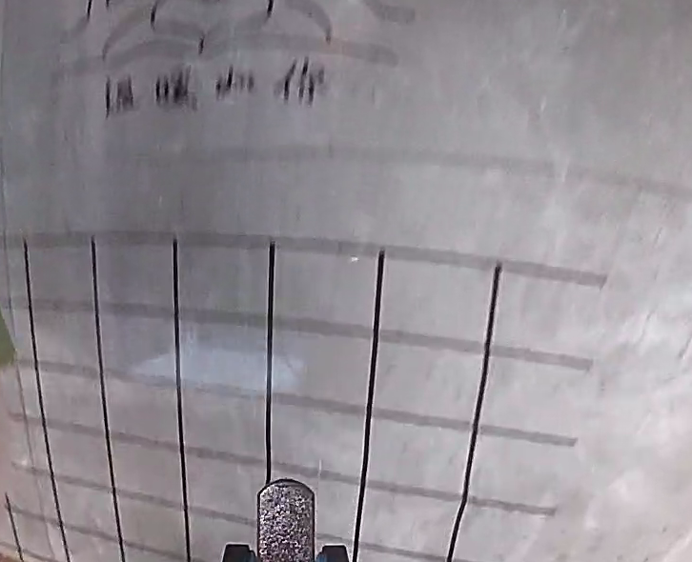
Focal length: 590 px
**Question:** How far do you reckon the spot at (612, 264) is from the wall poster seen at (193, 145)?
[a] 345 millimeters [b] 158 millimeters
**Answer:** [b] 158 millimeters

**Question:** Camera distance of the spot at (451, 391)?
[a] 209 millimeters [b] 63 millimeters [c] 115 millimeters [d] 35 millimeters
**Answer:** [a] 209 millimeters

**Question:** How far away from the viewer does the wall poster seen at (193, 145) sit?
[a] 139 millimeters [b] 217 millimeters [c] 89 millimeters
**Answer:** [b] 217 millimeters

